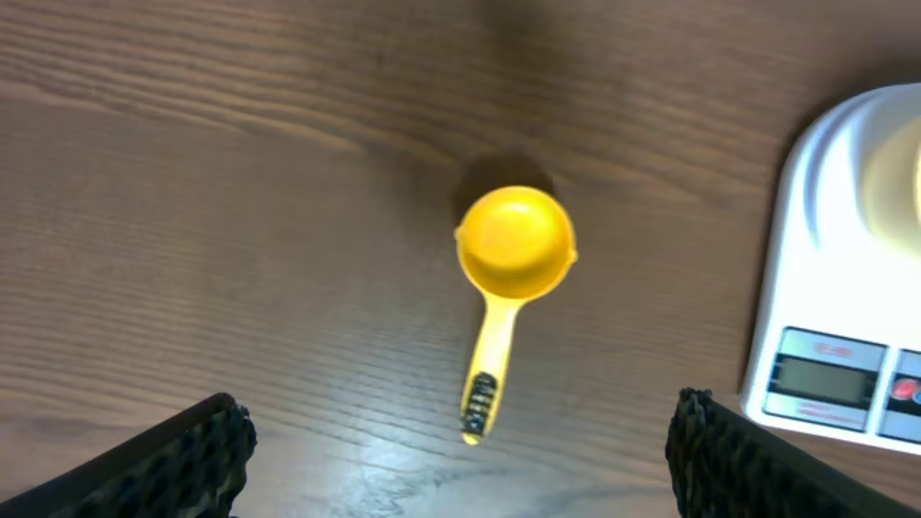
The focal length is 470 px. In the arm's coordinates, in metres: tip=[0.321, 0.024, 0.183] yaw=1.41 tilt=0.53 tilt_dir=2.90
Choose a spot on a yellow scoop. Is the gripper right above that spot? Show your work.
Yellow scoop: at (514, 246)
Going straight down, the gripper lands at: (448, 336)
Offset right in the picture ≈ 0.040 m
Offset up in the picture ≈ 0.055 m
Picture right, in the arm's axes = (cos(yaw), sin(yaw)) = (cos(1.41), sin(1.41)) = (0.160, 0.987)
Picture up, in the arm's axes = (-sin(yaw), cos(yaw)) = (-0.987, 0.160)
Move = offset right × picture right + offset up × picture up = 0.040 × (0.160, 0.987) + 0.055 × (-0.987, 0.160) = (-0.048, 0.048) m
Target = tip + move = (0.321, 0.024) + (-0.048, 0.048) = (0.273, 0.072) m
Length of the move = √((-0.048)² + 0.048²) = 0.068 m
Lined up (within 0.02 m)? 0.068 ≥ 0.02, so no
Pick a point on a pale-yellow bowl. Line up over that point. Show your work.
Pale-yellow bowl: at (897, 164)
Going straight down, the gripper lands at: (448, 336)
Offset right in the picture ≈ 0.224 m
Offset up in the picture ≈ 0.092 m
Picture right, in the arm's axes = (cos(yaw), sin(yaw)) = (cos(1.41), sin(1.41)) = (0.160, 0.987)
Picture up, in the arm's axes = (-sin(yaw), cos(yaw)) = (-0.987, 0.160)
Move = offset right × picture right + offset up × picture up = 0.224 × (0.160, 0.987) + 0.092 × (-0.987, 0.160) = (-0.055, 0.236) m
Target = tip + move = (0.321, 0.024) + (-0.055, 0.236) = (0.266, 0.260) m
Length of the move = √((-0.055)² + 0.236²) = 0.242 m
Lined up before the move (within 0.02 m)? 0.242 ≥ 0.02, so no
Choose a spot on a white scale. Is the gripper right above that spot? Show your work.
White scale: at (833, 338)
Going straight down, the gripper lands at: (448, 336)
Offset right in the picture ≈ 0.229 m
Offset up in the picture ≈ 0.001 m
Picture right, in the arm's axes = (cos(yaw), sin(yaw)) = (cos(1.41), sin(1.41)) = (0.160, 0.987)
Picture up, in the arm's axes = (-sin(yaw), cos(yaw)) = (-0.987, 0.160)
Move = offset right × picture right + offset up × picture up = 0.229 × (0.160, 0.987) + 0.001 × (-0.987, 0.160) = (0.036, 0.226) m
Target = tip + move = (0.321, 0.024) + (0.036, 0.226) = (0.357, 0.250) m
Length of the move = √(0.036² + 0.226²) = 0.229 m
Lined up (within 0.02 m)? 0.229 ≥ 0.02, so no
